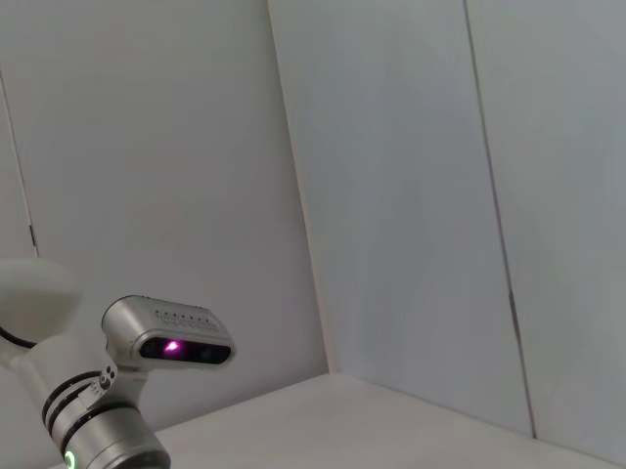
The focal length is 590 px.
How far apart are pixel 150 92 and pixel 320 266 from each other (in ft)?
1.048

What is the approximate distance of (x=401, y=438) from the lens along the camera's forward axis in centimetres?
61.8

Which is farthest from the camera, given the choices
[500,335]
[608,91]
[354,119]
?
[354,119]

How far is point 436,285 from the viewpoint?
0.627 m

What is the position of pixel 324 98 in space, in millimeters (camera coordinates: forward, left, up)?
(746, -6, 174)

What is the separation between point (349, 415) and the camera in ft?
2.282

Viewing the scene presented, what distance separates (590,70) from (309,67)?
401 mm

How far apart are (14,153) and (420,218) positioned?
451mm

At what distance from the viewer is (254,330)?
0.810 metres

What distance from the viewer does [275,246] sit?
2.702 ft

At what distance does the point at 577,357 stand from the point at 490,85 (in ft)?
0.785

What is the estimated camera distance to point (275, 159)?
823 mm

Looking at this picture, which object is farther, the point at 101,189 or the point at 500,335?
the point at 101,189

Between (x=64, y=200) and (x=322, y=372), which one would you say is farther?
(x=322, y=372)

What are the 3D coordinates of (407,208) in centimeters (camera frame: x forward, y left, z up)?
(64.6, -9.6, 3.0)

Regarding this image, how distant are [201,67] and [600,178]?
0.516 m

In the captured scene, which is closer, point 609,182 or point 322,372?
point 609,182

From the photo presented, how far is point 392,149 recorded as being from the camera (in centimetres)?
64.9

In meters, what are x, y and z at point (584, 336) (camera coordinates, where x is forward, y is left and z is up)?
(0.478, -0.212, -0.081)

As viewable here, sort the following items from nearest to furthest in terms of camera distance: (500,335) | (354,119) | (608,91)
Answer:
(608,91), (500,335), (354,119)

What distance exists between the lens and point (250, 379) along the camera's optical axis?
2.653 feet

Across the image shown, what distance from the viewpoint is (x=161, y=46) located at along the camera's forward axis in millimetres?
742

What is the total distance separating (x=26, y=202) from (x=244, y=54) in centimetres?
33.3
